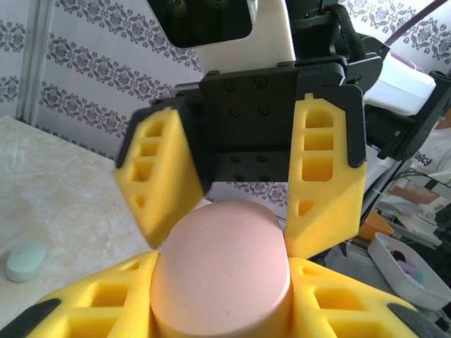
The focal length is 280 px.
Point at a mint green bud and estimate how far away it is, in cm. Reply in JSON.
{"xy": [26, 261], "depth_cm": 38.0}
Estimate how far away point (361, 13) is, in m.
0.656
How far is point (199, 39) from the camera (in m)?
0.128
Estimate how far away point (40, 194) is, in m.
0.536
